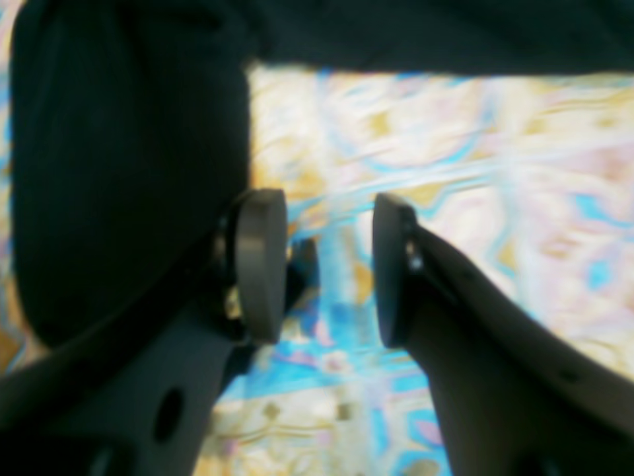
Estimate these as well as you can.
What is the distance between the camera and the spot at (493, 83)?
Looks like 6.8 inches.
How much is the distance from the spot at (493, 83) to the spot at (135, 50)?
My estimate is 7.0 inches.
Compute the depth of the spot at (222, 412) in camera coordinates.
I'd say 6.8 inches.
Estimate how far from the lens the spot at (158, 234) is.
It's 7.1 inches away.
I want to know how far the spot at (158, 234) is from the spot at (114, 36).
4.1 inches or so.
